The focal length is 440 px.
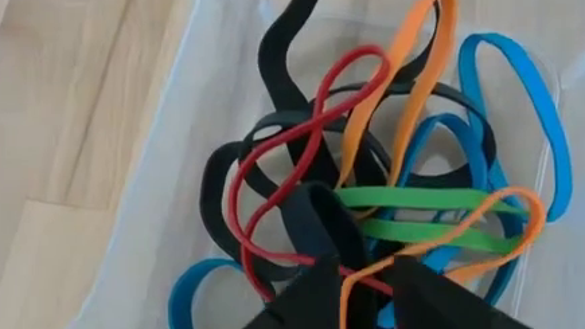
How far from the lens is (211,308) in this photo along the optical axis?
172mm

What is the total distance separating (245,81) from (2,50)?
0.435 feet

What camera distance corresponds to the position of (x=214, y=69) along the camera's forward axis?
20.4 cm

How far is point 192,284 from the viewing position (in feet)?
0.540

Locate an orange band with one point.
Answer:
(362, 305)

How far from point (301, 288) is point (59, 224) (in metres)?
0.156

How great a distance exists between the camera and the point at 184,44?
211mm

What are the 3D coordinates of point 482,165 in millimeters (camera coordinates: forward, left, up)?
(144, -64, 0)

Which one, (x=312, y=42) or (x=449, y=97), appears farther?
(x=312, y=42)

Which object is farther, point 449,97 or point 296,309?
point 449,97

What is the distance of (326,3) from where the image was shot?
20.1 centimetres

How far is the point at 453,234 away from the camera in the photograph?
129 millimetres

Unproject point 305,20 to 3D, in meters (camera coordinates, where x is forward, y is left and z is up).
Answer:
(0.186, -0.006, 0.059)

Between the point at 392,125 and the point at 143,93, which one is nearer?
the point at 392,125

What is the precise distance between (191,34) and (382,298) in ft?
0.496

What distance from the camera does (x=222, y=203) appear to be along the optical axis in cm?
17.5

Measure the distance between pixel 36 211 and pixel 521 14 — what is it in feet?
0.749

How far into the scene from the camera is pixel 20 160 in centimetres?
21.3
